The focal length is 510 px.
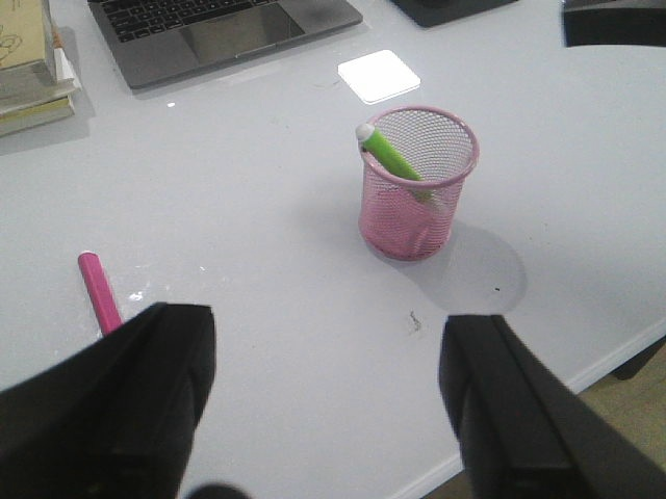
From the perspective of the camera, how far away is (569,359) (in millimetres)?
380

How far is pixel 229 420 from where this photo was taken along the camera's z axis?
0.35 meters

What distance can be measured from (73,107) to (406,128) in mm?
368

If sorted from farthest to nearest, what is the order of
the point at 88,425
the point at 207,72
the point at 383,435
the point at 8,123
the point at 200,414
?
the point at 207,72 → the point at 8,123 → the point at 383,435 → the point at 200,414 → the point at 88,425

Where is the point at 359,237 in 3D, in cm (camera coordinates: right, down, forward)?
(2.3, 1.0, 44.8)

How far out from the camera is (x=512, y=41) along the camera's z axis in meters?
0.63

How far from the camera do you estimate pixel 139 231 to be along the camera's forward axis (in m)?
0.45

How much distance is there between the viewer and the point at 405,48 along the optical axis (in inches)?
24.65

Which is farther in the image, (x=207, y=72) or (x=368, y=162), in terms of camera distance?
(x=207, y=72)

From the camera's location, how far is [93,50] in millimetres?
621

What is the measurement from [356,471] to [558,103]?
43.8 cm

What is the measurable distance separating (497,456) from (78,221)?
460 mm

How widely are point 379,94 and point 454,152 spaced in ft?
0.65

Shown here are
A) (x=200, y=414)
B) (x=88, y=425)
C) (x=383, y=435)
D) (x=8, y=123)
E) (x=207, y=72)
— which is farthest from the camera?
(x=207, y=72)

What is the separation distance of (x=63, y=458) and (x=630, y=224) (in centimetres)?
49.2

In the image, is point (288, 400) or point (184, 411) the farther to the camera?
point (288, 400)

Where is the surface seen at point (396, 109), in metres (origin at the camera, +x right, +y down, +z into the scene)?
(0.050, -0.092, 0.401)

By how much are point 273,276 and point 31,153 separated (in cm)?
29.0

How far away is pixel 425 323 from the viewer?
397 mm

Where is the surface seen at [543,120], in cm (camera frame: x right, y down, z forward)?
(22.3, -11.3, 54.4)

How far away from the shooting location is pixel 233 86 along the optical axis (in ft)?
1.90

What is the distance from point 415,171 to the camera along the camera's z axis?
405 mm
